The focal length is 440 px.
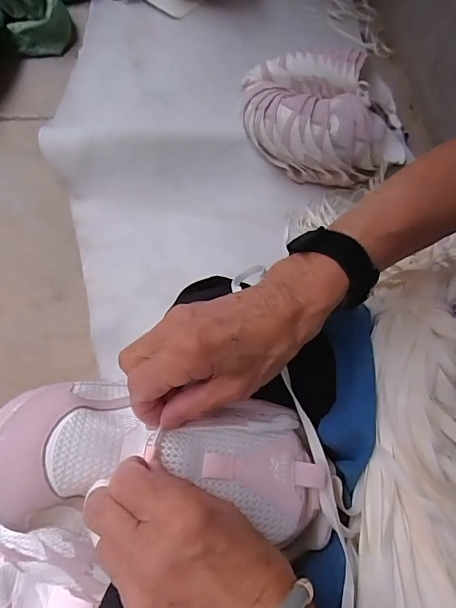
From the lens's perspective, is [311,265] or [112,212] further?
[112,212]

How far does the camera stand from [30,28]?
1.168m

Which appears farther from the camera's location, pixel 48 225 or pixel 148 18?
pixel 148 18

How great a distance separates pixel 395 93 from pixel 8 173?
3.234 ft

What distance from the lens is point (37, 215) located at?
1009 millimetres

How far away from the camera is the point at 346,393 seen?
334 mm

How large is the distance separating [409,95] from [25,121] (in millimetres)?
978

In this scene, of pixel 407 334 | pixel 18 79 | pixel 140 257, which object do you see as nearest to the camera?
pixel 407 334

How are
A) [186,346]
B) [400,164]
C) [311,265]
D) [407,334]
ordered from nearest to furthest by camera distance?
[186,346]
[311,265]
[407,334]
[400,164]

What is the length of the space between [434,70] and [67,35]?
3.282 feet

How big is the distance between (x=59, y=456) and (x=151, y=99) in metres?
1.129

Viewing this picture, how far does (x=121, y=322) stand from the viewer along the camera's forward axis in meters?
0.813

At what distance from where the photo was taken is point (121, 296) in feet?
2.746

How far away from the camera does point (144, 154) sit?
36.36 inches

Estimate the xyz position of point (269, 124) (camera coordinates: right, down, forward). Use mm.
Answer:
(88, -367, 876)

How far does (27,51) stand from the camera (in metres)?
1.180

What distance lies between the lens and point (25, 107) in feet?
3.720

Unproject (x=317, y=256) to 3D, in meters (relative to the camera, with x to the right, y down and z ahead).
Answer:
(0.058, -0.031, 0.275)

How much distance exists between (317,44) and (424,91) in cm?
43.8

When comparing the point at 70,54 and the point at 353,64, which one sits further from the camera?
the point at 70,54

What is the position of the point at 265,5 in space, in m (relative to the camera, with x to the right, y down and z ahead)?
(0.120, -0.922, 1.318)

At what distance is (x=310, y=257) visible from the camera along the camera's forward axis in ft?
0.916

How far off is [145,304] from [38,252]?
28.8 cm
